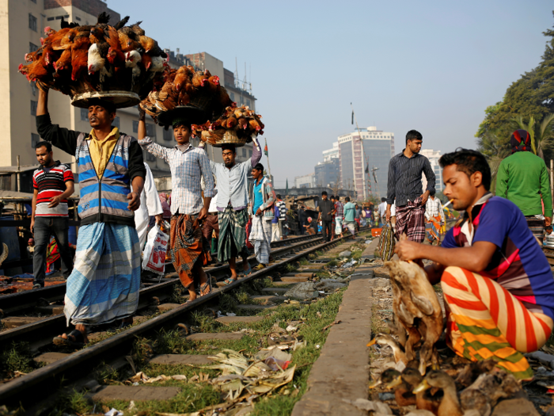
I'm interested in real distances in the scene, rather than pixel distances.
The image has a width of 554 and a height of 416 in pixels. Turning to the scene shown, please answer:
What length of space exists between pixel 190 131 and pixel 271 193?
3.87 meters

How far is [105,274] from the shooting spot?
13.1 feet

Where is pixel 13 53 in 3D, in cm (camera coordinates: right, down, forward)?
(-2105, -1231, 3488)

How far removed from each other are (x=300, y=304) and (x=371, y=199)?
60.8 metres

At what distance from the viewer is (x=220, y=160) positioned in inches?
2435

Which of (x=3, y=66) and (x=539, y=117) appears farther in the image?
(x=539, y=117)

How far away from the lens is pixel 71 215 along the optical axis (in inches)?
590

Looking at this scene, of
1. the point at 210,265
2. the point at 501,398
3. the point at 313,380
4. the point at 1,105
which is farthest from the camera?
the point at 1,105

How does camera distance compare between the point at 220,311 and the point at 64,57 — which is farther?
the point at 220,311

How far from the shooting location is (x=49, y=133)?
4078mm

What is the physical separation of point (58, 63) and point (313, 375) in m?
3.31

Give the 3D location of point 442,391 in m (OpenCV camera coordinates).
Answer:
(0.84, 0.93, 2.22)

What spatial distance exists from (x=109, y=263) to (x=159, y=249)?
10.9ft

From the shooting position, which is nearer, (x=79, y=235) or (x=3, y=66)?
(x=79, y=235)

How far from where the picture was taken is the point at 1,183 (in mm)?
19344

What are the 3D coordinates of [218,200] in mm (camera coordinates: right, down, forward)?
(-987, -119, 7324)

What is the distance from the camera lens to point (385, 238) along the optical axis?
6375mm

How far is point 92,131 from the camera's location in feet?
13.8

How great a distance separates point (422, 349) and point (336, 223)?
61.1ft

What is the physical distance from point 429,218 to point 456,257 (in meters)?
10.7

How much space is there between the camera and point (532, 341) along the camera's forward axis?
2.41m

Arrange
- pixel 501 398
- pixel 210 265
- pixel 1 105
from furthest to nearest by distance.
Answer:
pixel 1 105 → pixel 210 265 → pixel 501 398

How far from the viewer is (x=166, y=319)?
4.27m
